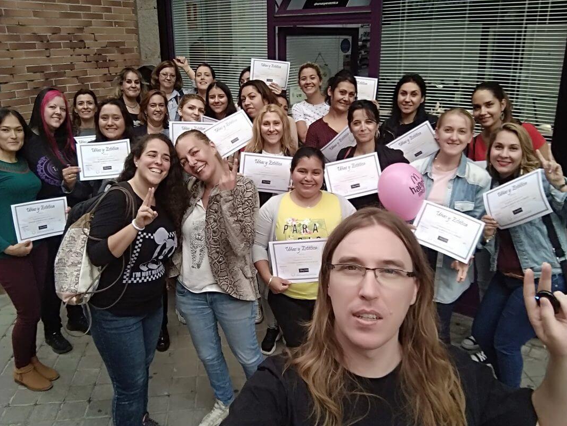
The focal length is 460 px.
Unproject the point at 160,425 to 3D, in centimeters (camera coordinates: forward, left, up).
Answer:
(328, 89, -152)

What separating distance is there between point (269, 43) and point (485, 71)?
116 inches

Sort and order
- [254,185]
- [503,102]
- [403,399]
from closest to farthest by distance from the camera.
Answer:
[403,399] → [254,185] → [503,102]

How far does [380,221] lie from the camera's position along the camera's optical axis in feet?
4.99

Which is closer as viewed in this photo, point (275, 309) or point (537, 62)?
point (275, 309)

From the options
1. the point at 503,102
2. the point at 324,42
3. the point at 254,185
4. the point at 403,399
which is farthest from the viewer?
the point at 324,42

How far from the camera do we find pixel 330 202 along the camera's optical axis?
10.3 ft

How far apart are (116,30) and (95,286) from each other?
5.81 m

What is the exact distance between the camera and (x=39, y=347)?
4.24 m

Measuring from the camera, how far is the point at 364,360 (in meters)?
1.48

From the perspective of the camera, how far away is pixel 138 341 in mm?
2695

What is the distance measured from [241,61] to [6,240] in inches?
180

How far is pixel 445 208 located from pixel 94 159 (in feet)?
9.11

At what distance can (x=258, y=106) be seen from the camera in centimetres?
454

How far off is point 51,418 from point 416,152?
3.51 m

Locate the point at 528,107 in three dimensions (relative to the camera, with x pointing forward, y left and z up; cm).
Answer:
(448, -241, 104)

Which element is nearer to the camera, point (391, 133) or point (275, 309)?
point (275, 309)

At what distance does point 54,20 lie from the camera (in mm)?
6151

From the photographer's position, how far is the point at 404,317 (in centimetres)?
151

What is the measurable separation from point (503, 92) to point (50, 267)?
4.12 m

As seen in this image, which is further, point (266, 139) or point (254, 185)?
point (266, 139)

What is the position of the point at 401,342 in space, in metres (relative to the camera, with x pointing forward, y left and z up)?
(1.61, -0.42, -0.46)

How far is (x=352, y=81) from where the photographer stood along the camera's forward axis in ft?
14.4
